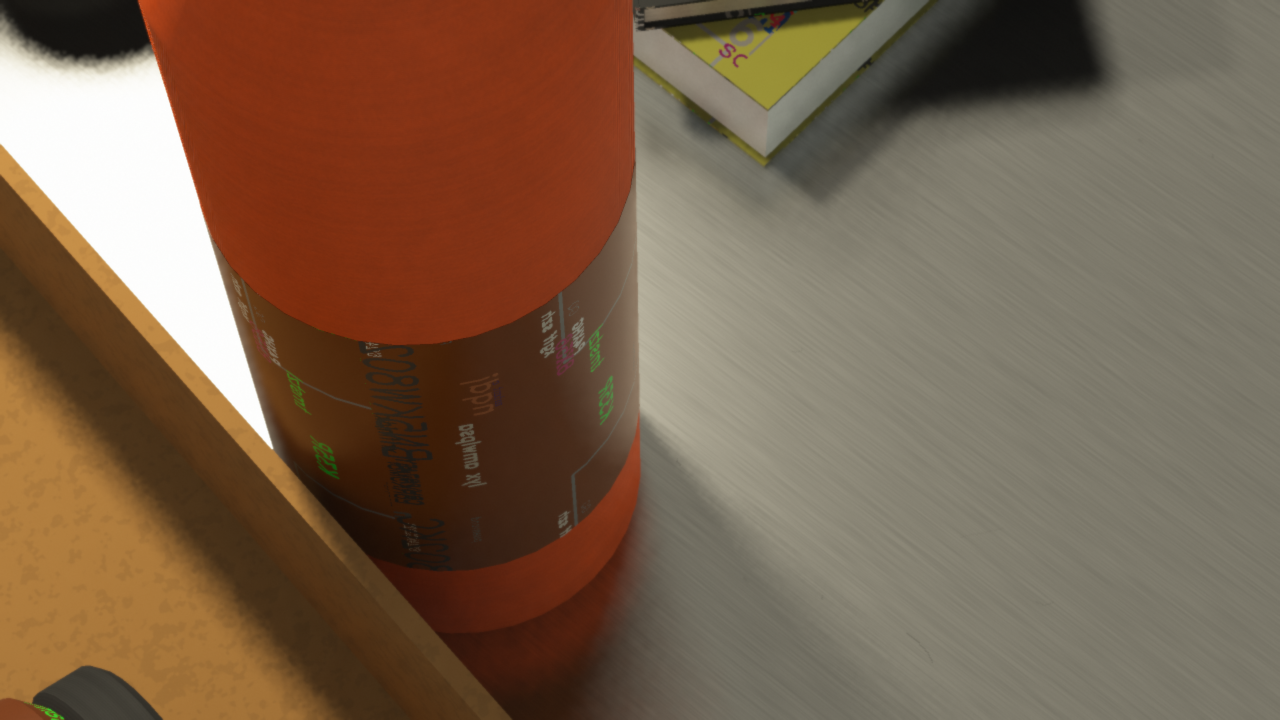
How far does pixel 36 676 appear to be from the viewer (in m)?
0.665

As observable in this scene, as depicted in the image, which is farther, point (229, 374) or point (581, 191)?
point (229, 374)

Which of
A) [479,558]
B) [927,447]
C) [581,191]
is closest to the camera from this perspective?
[581,191]

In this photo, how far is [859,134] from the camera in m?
0.734

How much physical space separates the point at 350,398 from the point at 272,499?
7.1cm

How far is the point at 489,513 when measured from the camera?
0.610m

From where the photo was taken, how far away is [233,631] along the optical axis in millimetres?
670

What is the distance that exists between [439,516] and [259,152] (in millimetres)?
149

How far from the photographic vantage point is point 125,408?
697 mm

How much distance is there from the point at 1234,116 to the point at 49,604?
13.07 inches

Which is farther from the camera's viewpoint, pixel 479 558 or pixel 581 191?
pixel 479 558

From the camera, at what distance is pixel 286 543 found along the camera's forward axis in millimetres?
644

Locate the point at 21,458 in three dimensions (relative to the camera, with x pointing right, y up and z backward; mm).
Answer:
(-154, -25, -691)

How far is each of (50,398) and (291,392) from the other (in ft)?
0.475

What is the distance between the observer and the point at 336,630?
2.183ft

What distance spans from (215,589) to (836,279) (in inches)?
6.96

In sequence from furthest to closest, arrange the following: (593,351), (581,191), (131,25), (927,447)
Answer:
(131,25) → (927,447) → (593,351) → (581,191)

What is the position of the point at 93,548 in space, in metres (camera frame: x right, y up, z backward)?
(-0.134, -0.046, -0.680)

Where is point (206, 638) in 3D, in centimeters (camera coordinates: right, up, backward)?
(-10.5, -6.7, -66.9)

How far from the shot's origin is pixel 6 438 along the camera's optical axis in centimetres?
69.3

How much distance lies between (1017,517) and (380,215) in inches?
9.81

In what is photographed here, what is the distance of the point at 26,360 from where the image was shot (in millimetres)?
703

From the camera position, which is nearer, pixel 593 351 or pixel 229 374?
pixel 593 351
